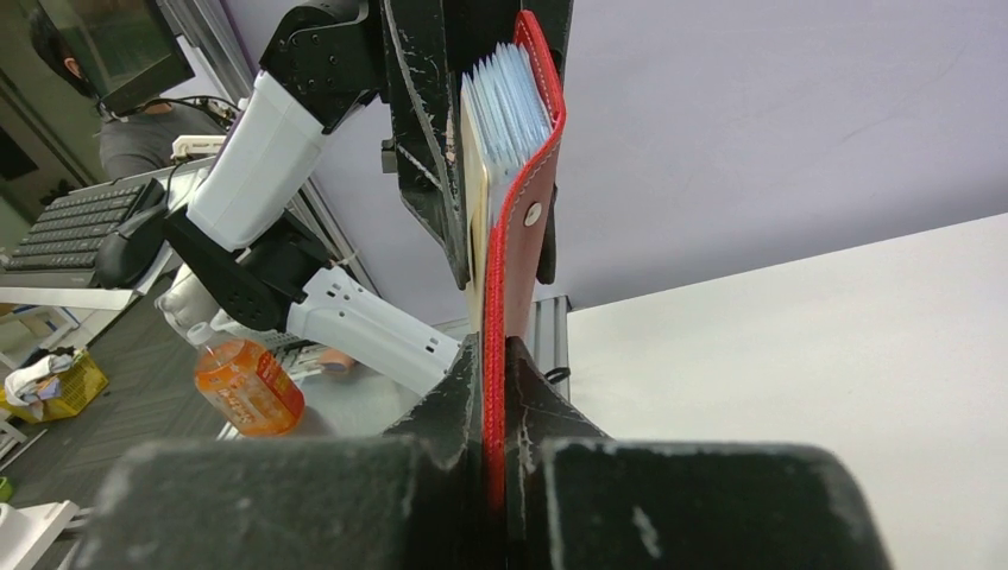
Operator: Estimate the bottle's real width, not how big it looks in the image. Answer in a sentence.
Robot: In reality, the bottle is 104 mm wide.
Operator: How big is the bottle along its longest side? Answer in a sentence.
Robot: The longest side of the bottle is approximately 203 mm.
